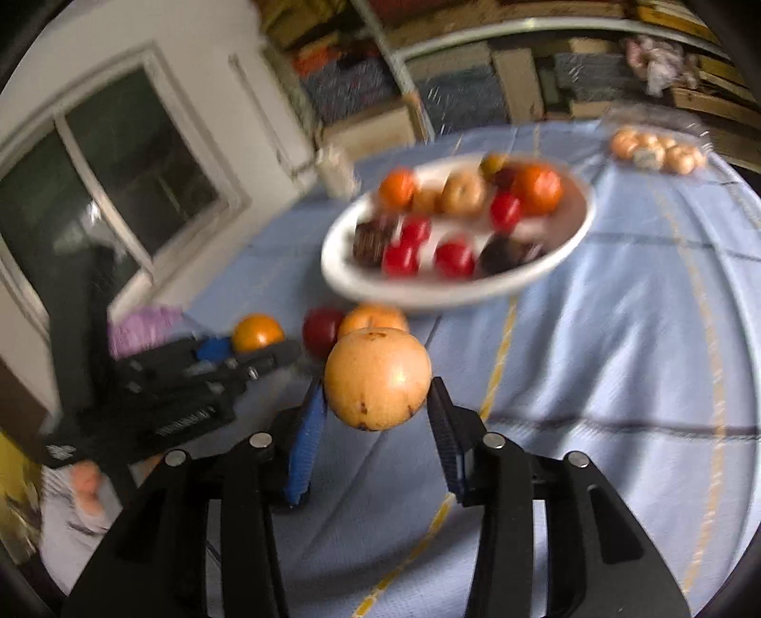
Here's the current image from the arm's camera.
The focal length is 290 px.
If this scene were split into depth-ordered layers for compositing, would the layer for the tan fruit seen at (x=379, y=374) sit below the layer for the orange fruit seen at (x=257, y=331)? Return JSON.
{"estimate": "no"}
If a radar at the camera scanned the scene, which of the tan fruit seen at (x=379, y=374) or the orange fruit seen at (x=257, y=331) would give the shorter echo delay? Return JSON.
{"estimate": "the tan fruit"}
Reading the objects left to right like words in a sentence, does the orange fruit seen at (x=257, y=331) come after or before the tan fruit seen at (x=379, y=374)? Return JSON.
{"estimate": "before"}
